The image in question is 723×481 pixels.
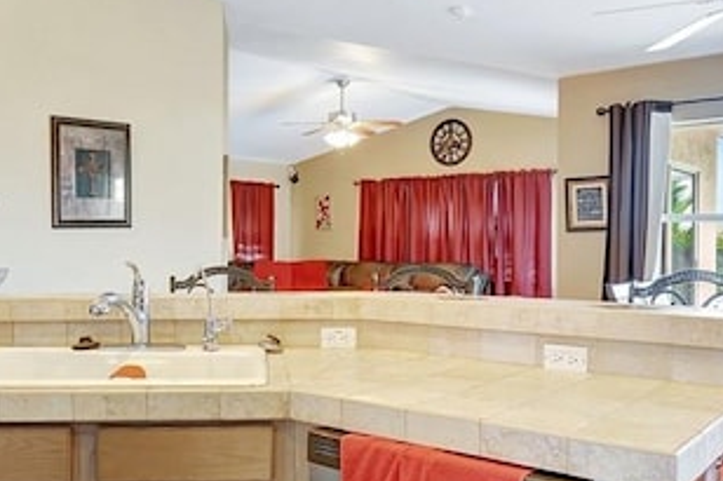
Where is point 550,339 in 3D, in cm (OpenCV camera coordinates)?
(46, 25, 194)

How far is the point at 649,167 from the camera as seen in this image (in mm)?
5565

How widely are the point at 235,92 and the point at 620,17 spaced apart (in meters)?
3.91

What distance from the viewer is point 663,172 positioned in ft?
18.5

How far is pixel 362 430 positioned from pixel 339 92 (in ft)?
22.0

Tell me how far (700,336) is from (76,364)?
1591 millimetres

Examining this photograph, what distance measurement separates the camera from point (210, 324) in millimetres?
2204

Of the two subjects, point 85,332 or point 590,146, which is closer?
point 85,332

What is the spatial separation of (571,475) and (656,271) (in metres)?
4.77

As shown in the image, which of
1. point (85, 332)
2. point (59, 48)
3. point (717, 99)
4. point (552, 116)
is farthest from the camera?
point (552, 116)

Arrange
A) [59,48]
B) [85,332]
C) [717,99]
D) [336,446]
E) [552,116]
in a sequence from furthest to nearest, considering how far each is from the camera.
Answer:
[552,116] → [717,99] → [59,48] → [85,332] → [336,446]

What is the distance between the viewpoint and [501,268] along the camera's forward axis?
8.59 m

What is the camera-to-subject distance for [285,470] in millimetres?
1646

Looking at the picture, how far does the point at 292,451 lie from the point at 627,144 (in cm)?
458

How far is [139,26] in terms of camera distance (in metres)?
4.40

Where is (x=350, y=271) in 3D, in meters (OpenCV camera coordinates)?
(-0.14, 0.38, 9.22)

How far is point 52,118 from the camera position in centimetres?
401

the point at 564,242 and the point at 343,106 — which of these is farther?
the point at 343,106

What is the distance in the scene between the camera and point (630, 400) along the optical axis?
155 centimetres

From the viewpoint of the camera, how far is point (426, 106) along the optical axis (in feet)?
29.7

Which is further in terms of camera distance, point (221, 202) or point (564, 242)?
point (564, 242)

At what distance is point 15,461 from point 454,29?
4061 millimetres

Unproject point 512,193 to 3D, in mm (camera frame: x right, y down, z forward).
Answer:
(1594, -472, 8500)
